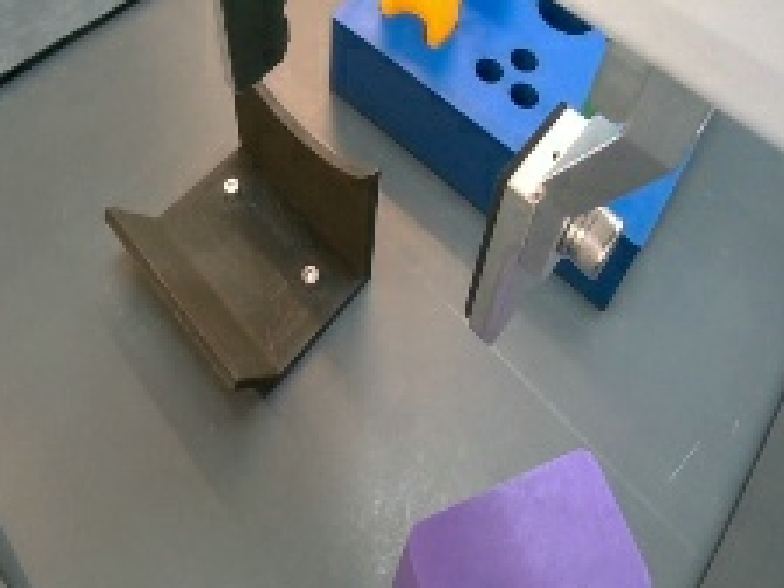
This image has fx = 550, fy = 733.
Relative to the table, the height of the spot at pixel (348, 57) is 3.1 cm.
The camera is 28.3 cm above the table.
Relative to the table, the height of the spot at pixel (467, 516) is 15.0 cm.
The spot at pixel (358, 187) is 6.3 cm above the table.
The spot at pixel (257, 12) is 19.6 cm above the table.
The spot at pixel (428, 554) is 15.0 cm above the table.
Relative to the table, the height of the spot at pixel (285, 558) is 0.0 cm.
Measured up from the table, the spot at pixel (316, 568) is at 0.0 cm.
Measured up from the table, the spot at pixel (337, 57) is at 2.5 cm.
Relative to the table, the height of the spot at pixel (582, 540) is 15.0 cm.
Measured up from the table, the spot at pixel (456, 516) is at 14.9 cm.
